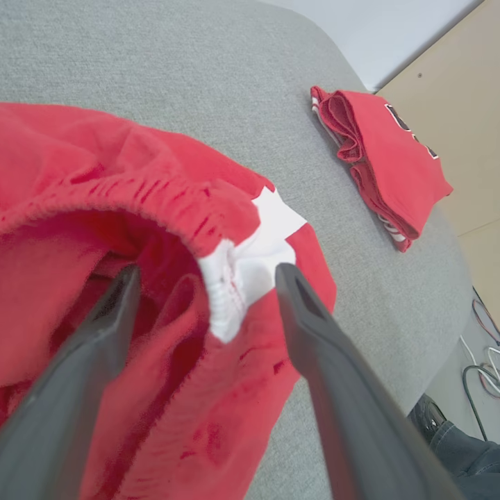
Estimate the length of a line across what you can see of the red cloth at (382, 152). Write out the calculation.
True span ≈ 15.9 cm
Edge pixels: (339, 90), (428, 217)
Span in pixels = √((428 − 339)² + (217 − 90)²) = 155 px
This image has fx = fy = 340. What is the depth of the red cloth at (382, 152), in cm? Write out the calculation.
Distance = focal length × true span ÷ span in pixels = 340 × 15.9 ÷ 155 = 34.9 cm
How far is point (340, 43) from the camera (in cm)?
82.4
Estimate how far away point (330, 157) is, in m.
0.335
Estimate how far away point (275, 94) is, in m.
0.328
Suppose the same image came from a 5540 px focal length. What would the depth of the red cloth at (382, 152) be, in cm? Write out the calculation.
Distance = focal length × true span ÷ span in pixels = 5540 × 15.9 ÷ 155 = 568.3 cm
